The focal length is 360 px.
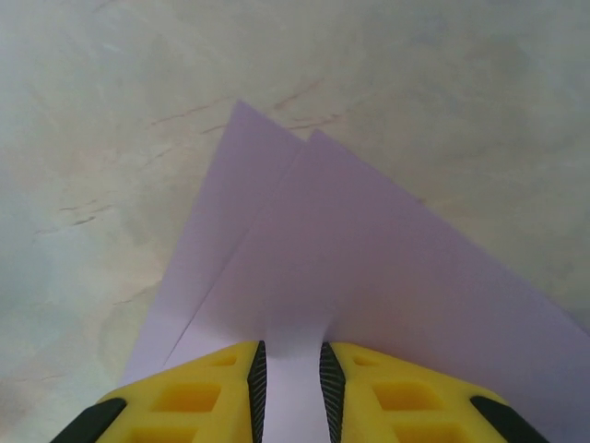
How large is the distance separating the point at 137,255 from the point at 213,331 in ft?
0.10

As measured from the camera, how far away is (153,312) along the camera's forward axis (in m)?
0.11

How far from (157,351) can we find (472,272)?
95 millimetres

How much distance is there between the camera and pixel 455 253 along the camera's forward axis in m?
0.07

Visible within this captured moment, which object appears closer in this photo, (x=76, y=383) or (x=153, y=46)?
(x=153, y=46)

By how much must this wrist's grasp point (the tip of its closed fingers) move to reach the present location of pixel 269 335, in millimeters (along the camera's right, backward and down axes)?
(-7, -3, -5)

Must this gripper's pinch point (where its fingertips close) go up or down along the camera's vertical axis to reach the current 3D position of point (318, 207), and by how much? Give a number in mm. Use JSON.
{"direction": "up", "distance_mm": 38}

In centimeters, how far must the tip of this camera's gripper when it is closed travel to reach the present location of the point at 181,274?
3.8

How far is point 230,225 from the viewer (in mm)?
86

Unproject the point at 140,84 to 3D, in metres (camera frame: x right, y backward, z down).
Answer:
(-0.033, -0.079, -0.030)

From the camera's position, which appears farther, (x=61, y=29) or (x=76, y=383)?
(x=76, y=383)

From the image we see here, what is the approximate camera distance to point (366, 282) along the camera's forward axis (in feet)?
0.26

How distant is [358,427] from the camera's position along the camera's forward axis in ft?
0.18

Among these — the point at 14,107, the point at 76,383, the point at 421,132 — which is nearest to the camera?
the point at 421,132

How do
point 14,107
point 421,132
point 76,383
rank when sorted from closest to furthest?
point 421,132, point 14,107, point 76,383

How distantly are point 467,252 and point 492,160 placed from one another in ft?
0.06

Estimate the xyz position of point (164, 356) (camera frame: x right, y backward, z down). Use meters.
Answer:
(-0.040, -0.114, 0.042)

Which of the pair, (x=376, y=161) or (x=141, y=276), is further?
(x=141, y=276)

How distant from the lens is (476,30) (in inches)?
2.20

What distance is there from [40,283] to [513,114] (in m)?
0.14

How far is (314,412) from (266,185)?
67 millimetres

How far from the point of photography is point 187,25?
7.0cm

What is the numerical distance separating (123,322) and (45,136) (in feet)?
0.19

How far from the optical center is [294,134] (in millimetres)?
72

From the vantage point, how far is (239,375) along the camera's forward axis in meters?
0.07

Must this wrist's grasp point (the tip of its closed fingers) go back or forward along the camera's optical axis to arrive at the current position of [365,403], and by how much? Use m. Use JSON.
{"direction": "back", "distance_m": 0.031}

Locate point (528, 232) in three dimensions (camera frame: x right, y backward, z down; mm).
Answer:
(43, -65, 2)
